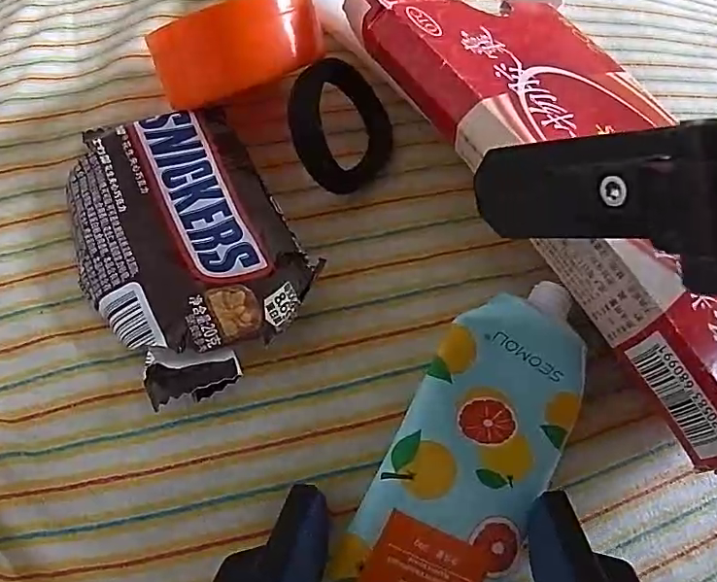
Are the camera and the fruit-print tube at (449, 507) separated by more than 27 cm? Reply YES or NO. NO
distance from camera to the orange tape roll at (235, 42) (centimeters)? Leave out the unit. 13.3
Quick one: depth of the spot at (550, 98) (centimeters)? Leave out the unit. 13.3
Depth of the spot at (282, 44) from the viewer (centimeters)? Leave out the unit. 13.6
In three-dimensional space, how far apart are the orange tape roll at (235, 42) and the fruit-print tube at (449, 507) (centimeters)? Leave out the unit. 11.5
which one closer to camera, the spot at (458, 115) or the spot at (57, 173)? spot at (458, 115)
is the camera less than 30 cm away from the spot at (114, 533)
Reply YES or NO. YES
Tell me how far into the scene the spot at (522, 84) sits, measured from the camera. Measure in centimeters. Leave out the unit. 13.2
